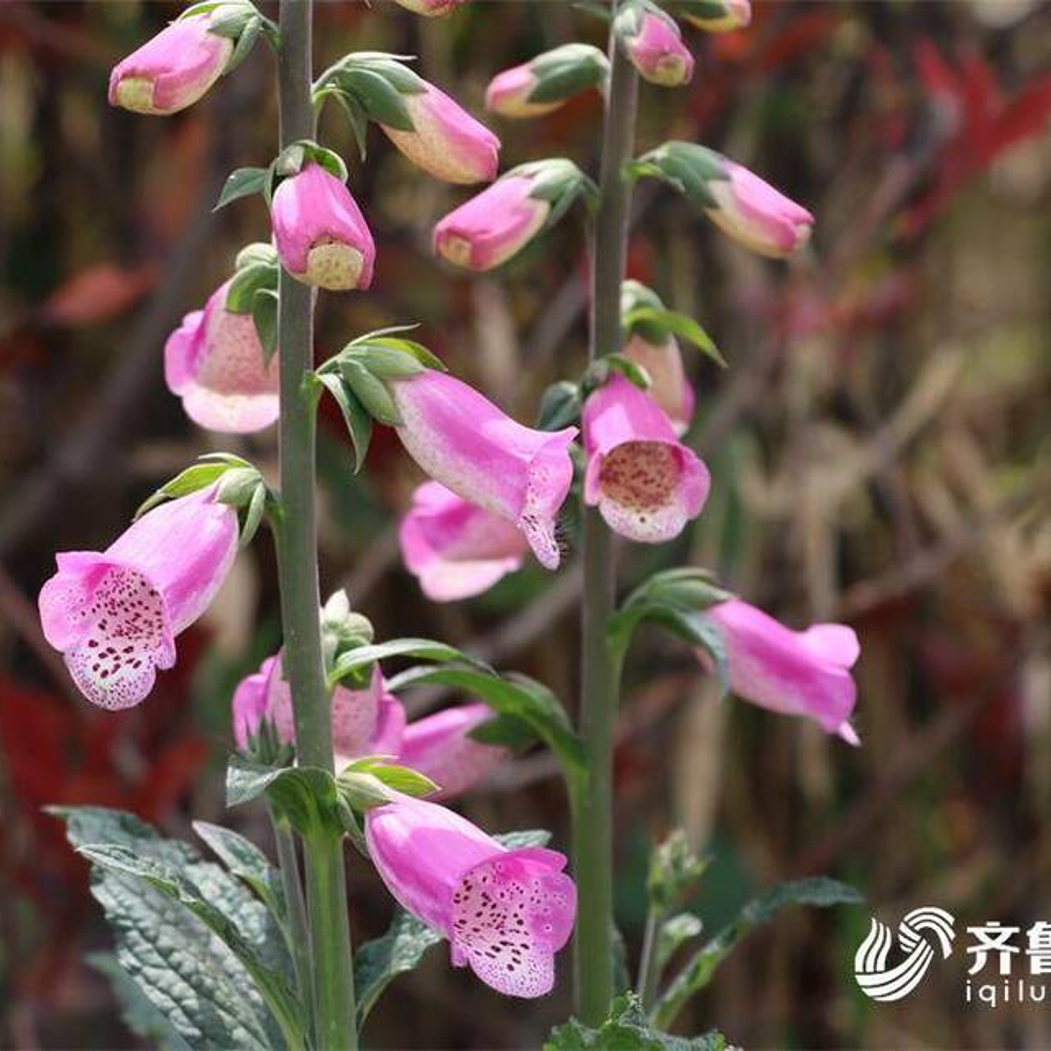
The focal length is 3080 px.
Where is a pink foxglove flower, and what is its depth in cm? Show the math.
Pixel: (138, 596)
Opposite edges: (71, 674), (219, 503)
Apparent size = √((219 - 71)² + (674 - 503)²) = 226 px
Physical size ≈ 4.8 cm
Depth = focal length · physical size / apparent size = 3080 · 4.8 / 226 = 65.4 cm
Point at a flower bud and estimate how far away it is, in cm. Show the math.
Pixel: (171, 68)
Opposite edges: (114, 104), (229, 36)
Apparent size = √((229 - 114)² + (104 - 36)²) = 134 px
Physical size ≈ 2.8 cm
Depth = focal length · physical size / apparent size = 3080 · 2.8 / 134 = 64.4 cm
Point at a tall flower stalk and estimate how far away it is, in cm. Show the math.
Pixel: (598, 575)
Opposite edges: (590, 1018), (614, 33)
Apparent size = √((614 - 590)² + (1018 - 33)²) = 985 px
Physical size ≈ 23.6 cm
Depth = focal length · physical size / apparent size = 3080 · 23.6 / 985 = 73.8 cm
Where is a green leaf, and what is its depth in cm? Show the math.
Pixel: (741, 930)
Opposite edges: (651, 1012), (831, 879)
Apparent size = √((831 - 651)² + (1012 - 879)²) = 224 px
Physical size ≈ 5.3 cm
Depth = focal length · physical size / apparent size = 3080 · 5.3 / 224 = 72.9 cm
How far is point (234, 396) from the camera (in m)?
0.72
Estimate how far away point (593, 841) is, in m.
0.73
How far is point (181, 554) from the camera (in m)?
0.66
